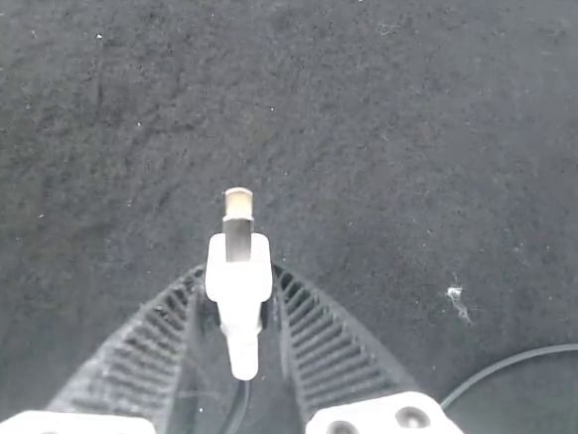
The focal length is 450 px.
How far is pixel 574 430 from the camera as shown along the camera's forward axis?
0.179 meters

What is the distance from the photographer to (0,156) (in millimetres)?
183

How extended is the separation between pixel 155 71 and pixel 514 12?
0.557 feet

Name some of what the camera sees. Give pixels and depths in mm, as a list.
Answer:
- white plug (240, 237): 112 mm

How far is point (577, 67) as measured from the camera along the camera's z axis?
0.702ft

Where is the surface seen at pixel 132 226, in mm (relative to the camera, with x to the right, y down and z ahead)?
(-64, 4, 182)

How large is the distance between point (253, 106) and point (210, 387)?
0.117m

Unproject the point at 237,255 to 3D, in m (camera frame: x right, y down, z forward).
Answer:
(-0.013, 0.010, 0.114)

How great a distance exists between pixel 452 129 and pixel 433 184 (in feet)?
0.089

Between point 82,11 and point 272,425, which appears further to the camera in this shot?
point 82,11

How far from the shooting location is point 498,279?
0.190 metres

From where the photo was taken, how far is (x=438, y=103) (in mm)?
205

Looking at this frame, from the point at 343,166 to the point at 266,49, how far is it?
0.210 feet

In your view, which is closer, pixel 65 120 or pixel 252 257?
pixel 252 257

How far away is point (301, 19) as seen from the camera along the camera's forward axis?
20.8cm

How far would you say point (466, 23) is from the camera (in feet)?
0.703

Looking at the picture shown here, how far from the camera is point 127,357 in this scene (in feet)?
0.288

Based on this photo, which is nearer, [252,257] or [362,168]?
[252,257]
